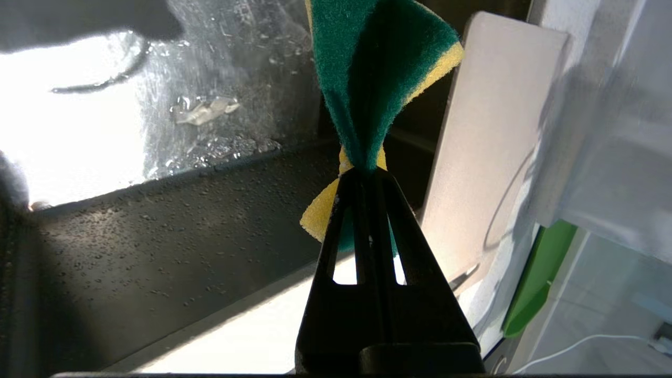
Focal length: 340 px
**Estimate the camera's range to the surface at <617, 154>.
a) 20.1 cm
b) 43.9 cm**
b

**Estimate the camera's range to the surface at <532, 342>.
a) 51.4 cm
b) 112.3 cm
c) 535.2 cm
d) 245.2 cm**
b

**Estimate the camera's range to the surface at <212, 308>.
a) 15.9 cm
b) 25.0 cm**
b

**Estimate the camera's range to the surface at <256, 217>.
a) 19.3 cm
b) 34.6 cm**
b

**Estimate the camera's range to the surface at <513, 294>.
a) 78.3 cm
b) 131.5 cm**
a

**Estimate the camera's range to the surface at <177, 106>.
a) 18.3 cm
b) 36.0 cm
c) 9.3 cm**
b

